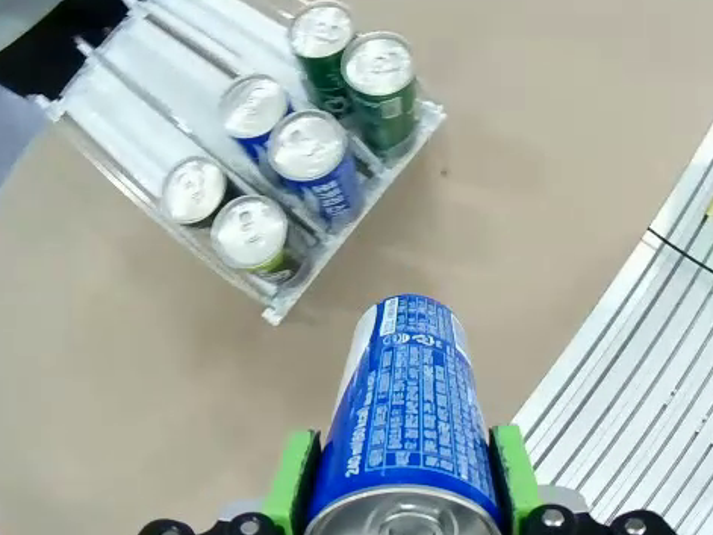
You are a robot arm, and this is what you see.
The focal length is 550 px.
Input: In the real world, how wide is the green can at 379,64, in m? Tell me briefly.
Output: Maybe 0.05 m.
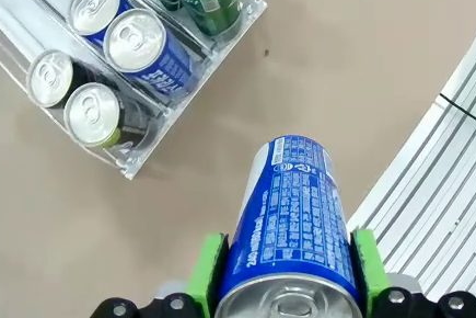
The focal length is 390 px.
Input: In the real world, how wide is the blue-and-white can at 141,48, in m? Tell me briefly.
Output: Maybe 0.05 m.
